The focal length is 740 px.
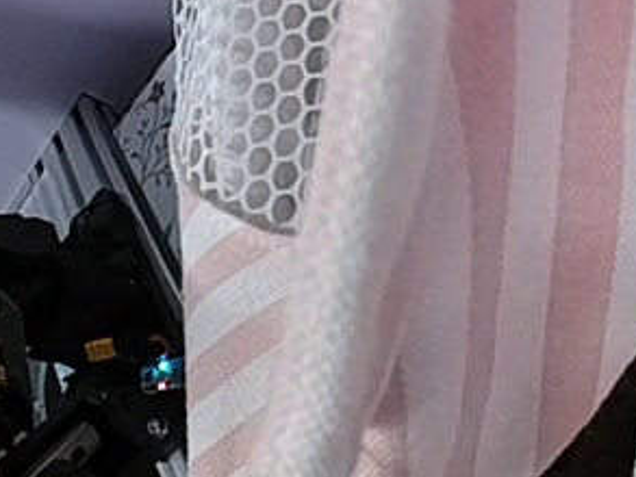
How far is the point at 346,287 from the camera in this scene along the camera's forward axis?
0.078 meters

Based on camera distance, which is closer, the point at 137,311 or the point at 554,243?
the point at 554,243

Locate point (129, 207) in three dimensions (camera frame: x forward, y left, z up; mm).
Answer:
(491, 128, 21)

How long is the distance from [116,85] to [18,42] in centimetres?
9.5

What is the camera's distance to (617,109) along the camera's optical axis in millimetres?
95

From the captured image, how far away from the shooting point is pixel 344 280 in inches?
3.05

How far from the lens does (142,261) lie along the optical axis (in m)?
0.451

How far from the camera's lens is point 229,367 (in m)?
0.164

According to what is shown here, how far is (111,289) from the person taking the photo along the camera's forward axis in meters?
0.410

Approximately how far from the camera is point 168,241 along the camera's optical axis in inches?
17.85

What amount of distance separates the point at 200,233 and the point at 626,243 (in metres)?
0.095

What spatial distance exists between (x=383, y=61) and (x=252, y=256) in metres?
0.092

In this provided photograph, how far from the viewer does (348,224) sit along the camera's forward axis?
76mm

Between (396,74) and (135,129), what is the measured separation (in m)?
0.469

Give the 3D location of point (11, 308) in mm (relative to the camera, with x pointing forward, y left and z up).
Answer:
(144, 63, -15)

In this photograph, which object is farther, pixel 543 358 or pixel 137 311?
pixel 137 311

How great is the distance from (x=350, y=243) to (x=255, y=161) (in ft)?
0.267

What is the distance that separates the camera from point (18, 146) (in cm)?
59.7

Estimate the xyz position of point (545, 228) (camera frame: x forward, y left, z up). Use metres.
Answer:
(0.099, -0.032, 0.001)

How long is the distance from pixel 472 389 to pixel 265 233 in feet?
0.222
